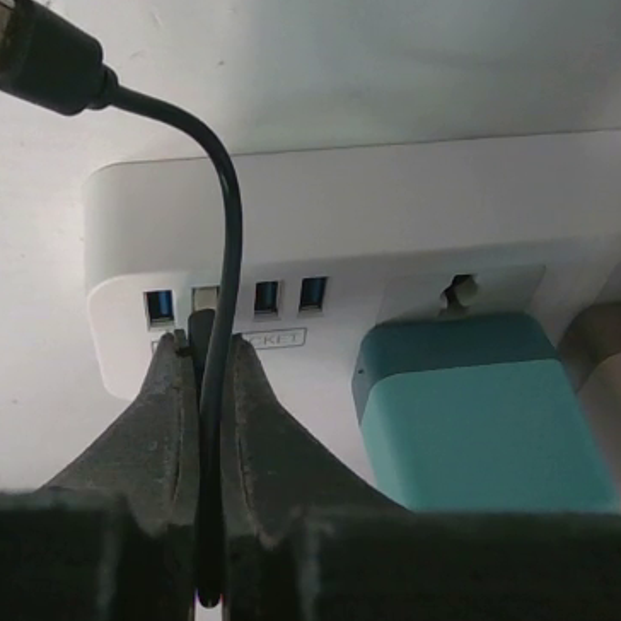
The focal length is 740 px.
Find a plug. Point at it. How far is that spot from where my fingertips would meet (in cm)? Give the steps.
Where the fingertips would meet: pixel (211, 348), depth: about 14.9 cm
Plug: pixel (34, 55), depth: about 8.2 cm
Forward = object depth - fingertip depth = 8.2 - 14.9 = -6.7 cm
Right of the fingertips: about -1.9 cm
Down from the fingertips: about -4.0 cm
Straight-line distance = sqrt(forward^2 + right^2 + down^2) = sqrt((-6.7)^2 + (-1.9)^2 + (-4.0)^2) = 8.0 cm
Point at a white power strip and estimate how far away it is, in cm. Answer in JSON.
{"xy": [522, 212], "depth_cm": 14.8}
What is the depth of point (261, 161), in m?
0.156
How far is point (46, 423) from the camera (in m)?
0.241
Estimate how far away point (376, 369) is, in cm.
15.2
